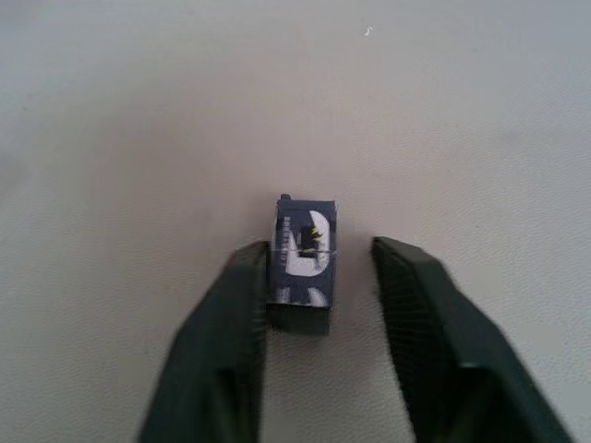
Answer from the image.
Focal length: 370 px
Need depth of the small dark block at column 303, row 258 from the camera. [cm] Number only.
9
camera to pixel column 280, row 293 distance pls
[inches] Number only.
3
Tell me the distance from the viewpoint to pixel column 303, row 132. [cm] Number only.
12
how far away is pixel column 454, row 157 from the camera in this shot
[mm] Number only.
114
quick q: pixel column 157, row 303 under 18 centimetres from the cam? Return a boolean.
true
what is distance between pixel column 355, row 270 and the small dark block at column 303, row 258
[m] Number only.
0.02
